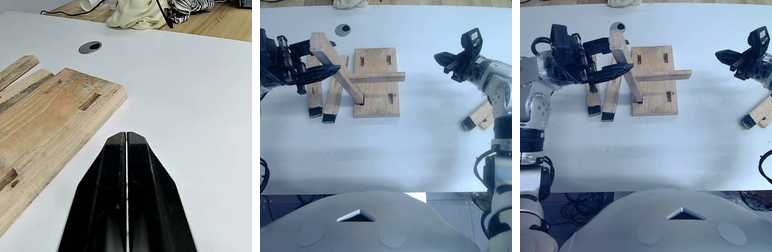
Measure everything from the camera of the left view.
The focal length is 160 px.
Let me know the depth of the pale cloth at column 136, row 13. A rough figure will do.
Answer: 39 centimeters.
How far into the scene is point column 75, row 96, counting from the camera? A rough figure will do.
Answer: 25 centimeters.
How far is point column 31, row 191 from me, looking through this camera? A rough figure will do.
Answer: 17 centimeters.
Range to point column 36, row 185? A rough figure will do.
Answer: 18 centimeters.
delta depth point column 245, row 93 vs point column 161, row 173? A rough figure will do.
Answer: 17 centimeters.
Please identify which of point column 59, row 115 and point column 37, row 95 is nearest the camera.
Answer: Point column 59, row 115.
